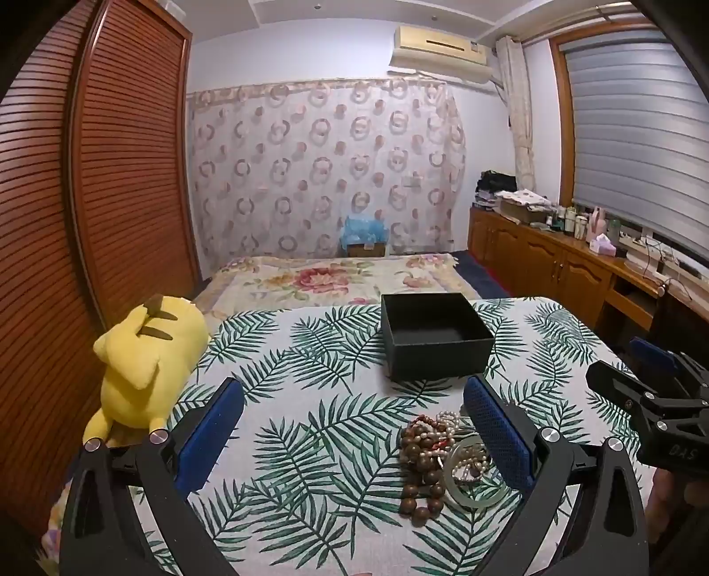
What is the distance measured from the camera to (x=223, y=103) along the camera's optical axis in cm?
157.6

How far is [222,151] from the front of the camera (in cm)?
176.3

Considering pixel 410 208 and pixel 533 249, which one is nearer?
pixel 533 249

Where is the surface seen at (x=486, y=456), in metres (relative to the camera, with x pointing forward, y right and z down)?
(0.209, 0.128, 0.148)

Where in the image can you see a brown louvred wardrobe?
[89,200]

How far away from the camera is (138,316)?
1.648ft

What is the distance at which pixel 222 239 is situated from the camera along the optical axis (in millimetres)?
2089

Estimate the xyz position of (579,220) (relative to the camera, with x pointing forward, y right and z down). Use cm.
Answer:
(127.0, 147.4, -52.9)

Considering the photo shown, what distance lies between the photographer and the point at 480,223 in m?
2.091

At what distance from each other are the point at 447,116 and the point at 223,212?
2.048 metres

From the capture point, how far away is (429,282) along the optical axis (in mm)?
1289

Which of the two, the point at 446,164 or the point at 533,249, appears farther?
the point at 446,164

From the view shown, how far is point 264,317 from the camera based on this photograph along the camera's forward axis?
17.99 inches

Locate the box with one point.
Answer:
(437,337)

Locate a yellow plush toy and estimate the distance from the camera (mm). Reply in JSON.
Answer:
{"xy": [146, 363], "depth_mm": 424}

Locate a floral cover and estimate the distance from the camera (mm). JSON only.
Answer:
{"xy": [337, 279], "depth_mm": 1317}

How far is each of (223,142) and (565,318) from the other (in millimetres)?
2362

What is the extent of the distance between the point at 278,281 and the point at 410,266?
699 millimetres

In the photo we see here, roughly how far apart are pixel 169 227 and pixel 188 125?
1400 mm

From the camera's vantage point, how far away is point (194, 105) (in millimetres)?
1521

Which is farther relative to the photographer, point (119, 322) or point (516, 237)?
point (516, 237)
